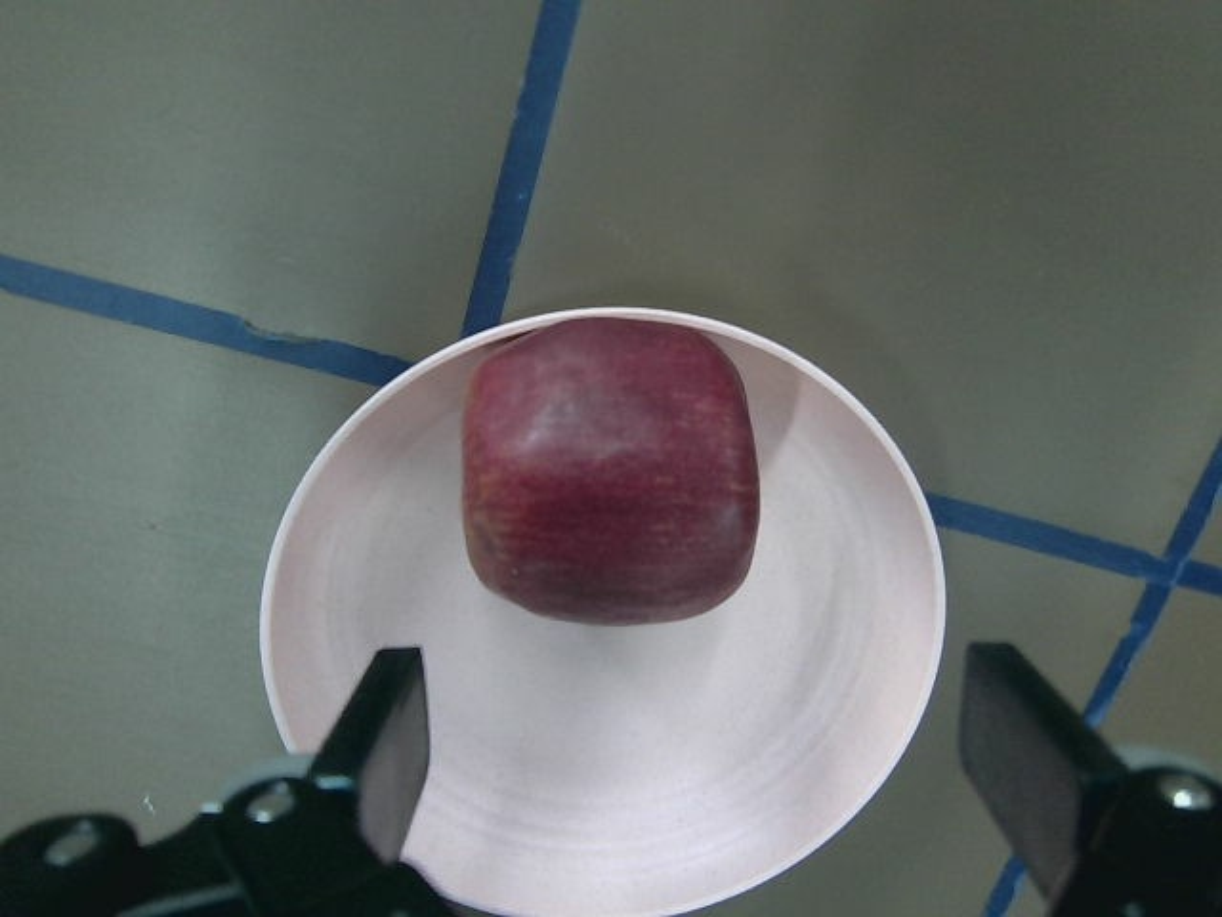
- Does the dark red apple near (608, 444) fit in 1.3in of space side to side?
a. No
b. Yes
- a
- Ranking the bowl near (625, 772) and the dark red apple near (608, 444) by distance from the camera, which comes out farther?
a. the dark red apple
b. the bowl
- b
